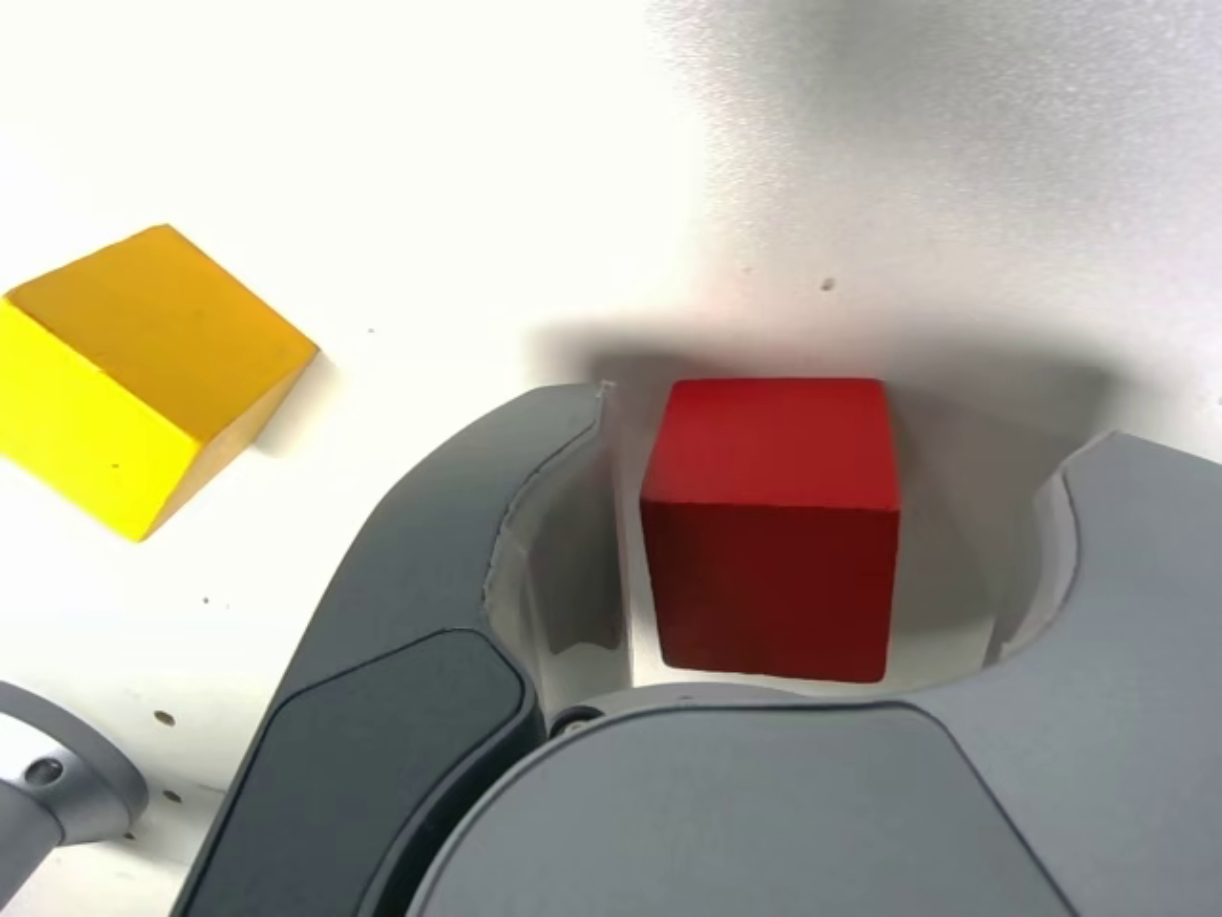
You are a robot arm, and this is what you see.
Horizontal position check: is the yellow cube seen at <144, 373> right or left of the red cube seen at <774, 526> in the image?
Answer: left
Quick check: is the red cube seen at <774, 526> less than 0.025 metres wide?
Answer: no
Down or up in the picture: which way must the yellow cube seen at <144, 373> go to end up at the red cube seen at <774, 526>?
Answer: down
